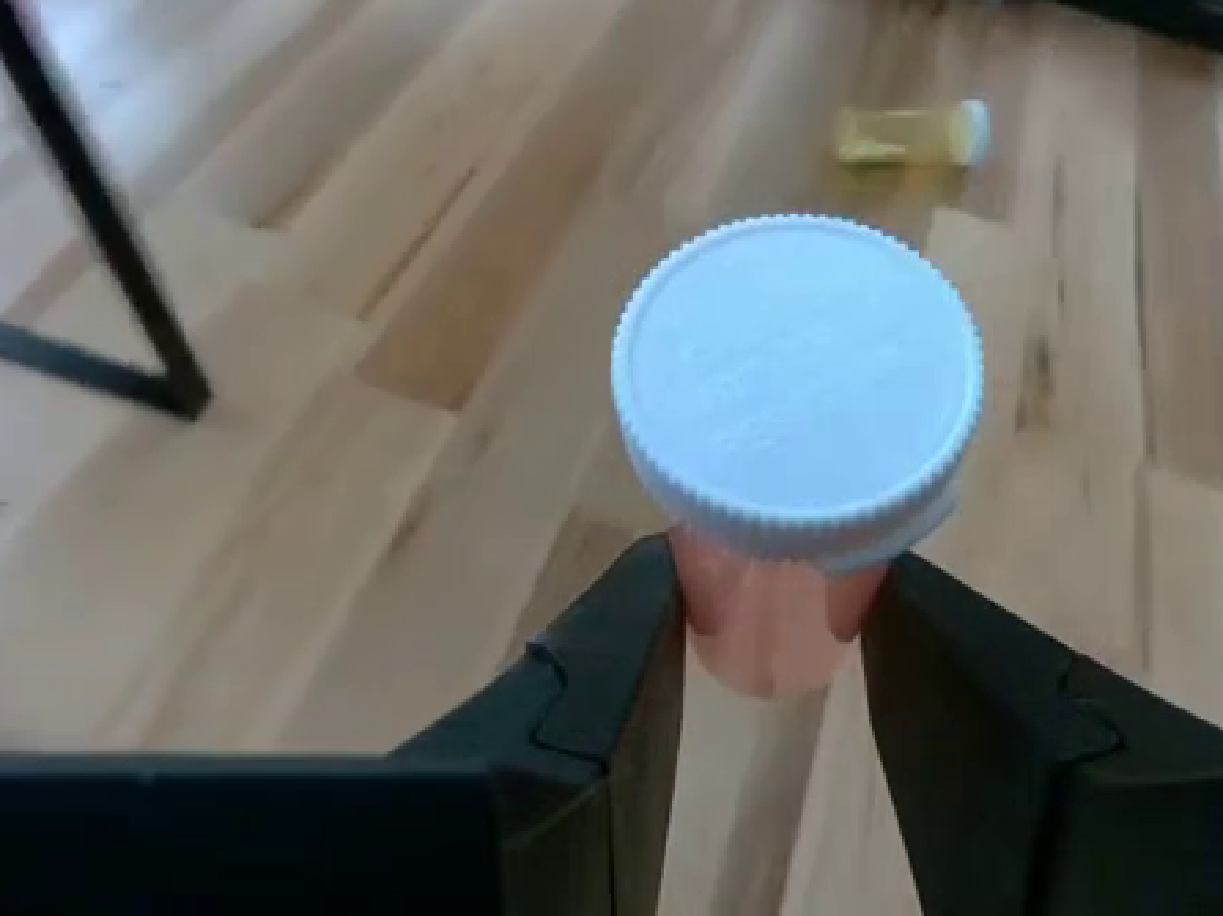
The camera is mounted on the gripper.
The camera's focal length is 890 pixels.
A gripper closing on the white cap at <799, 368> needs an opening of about 28 millimetres.
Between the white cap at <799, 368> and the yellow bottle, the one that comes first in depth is the white cap.
